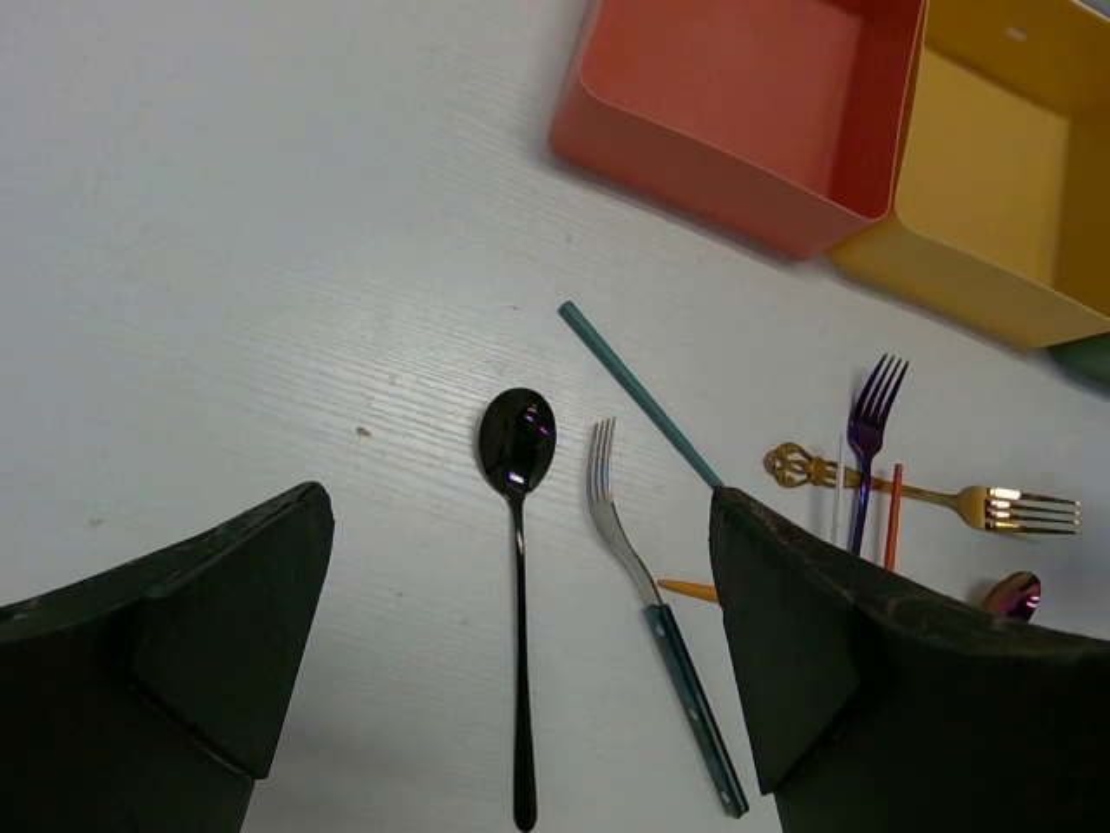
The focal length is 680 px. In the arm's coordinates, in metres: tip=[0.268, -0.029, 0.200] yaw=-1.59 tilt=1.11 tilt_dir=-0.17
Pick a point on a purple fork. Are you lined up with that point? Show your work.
Purple fork: at (873, 406)
Going straight down, the gripper lands at: (413, 533)
Error right in the image ≈ 0.270 m
Error up in the image ≈ 0.080 m
Image right, in the arm's axes = (cos(yaw), sin(yaw)) = (cos(-1.59), sin(-1.59)) = (-0.019, -1.000)
Image up, in the arm's axes = (-sin(yaw), cos(yaw)) = (1.000, -0.019)
Move = error right × image right + error up × image up = 0.270 × (-0.019, -1.000) + 0.080 × (1.000, -0.019) = (0.075, -0.272) m
New position = tip + move = (0.268, -0.029) + (0.075, -0.272) = (0.343, -0.301) m
Length of the move = √(0.075² + (-0.272)²) = 0.282 m
Lined up (within 0.02 m)? 0.282 ≥ 0.02, so no
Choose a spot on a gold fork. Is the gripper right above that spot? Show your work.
Gold fork: at (989, 507)
Going straight down, the gripper lands at: (413, 533)
Error right in the image ≈ 0.350 m
Error up in the image ≈ 0.022 m
Image right, in the arm's axes = (cos(yaw), sin(yaw)) = (cos(-1.59), sin(-1.59)) = (-0.019, -1.000)
Image up, in the arm's axes = (-sin(yaw), cos(yaw)) = (1.000, -0.019)
Move = error right × image right + error up × image up = 0.350 × (-0.019, -1.000) + 0.022 × (1.000, -0.019) = (0.015, -0.350) m
New position = tip + move = (0.268, -0.029) + (0.015, -0.350) = (0.283, -0.379) m
Length of the move = √(0.015² + (-0.350)²) = 0.350 m
Lined up (within 0.02 m)? 0.350 ≥ 0.02, so no
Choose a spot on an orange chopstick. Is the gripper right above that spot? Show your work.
Orange chopstick: at (895, 490)
Going straight down, the gripper lands at: (413, 533)
Error right in the image ≈ 0.282 m
Error up in the image ≈ 0.030 m
Image right, in the arm's axes = (cos(yaw), sin(yaw)) = (cos(-1.59), sin(-1.59)) = (-0.019, -1.000)
Image up, in the arm's axes = (-sin(yaw), cos(yaw)) = (1.000, -0.019)
Move = error right × image right + error up × image up = 0.282 × (-0.019, -1.000) + 0.030 × (1.000, -0.019) = (0.025, -0.283) m
New position = tip + move = (0.268, -0.029) + (0.025, -0.283) = (0.293, -0.312) m
Length of the move = √(0.025² + (-0.283)²) = 0.284 m
Lined up (within 0.02 m)? 0.284 ≥ 0.02, so no
